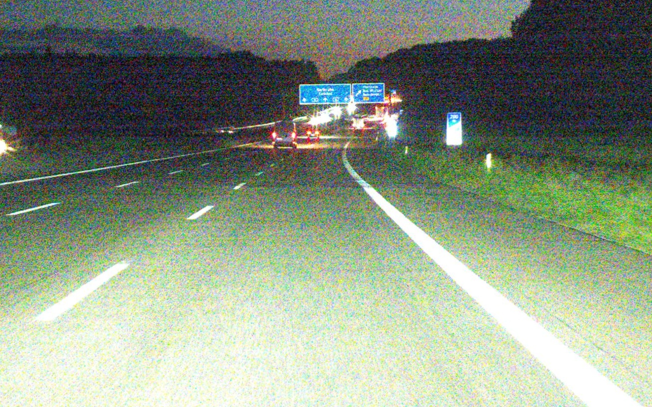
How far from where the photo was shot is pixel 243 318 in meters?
14.8

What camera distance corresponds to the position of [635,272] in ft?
67.0

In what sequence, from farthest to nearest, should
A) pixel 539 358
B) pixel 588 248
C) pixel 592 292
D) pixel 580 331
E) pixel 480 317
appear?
1. pixel 588 248
2. pixel 592 292
3. pixel 480 317
4. pixel 580 331
5. pixel 539 358

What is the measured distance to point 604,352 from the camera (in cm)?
1280

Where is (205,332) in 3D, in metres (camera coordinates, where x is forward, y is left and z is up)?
(13.72, 0.96, -1.02)

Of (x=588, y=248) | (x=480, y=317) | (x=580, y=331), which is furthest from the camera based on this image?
(x=588, y=248)

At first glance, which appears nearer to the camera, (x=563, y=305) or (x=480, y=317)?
(x=480, y=317)

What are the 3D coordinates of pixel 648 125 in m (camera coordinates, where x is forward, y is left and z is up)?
(47.40, -8.94, 2.16)

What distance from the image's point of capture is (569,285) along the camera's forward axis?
18667mm

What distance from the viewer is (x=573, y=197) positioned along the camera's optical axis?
36.9 m

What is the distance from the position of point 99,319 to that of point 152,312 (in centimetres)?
76

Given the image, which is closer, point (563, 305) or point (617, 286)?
point (563, 305)

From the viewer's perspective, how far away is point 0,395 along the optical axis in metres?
10.2

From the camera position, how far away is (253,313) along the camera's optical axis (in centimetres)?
1527

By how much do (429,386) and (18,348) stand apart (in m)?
3.33

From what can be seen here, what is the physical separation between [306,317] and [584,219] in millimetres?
18369

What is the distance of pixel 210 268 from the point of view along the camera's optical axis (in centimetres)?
2055

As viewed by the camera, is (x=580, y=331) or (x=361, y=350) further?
(x=580, y=331)

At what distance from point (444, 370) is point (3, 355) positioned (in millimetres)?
3129

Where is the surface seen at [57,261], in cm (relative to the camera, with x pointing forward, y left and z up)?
(2114, 332, -72)

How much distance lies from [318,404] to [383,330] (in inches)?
159

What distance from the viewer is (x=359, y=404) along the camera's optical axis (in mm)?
9954

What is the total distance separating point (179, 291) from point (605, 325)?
185 inches
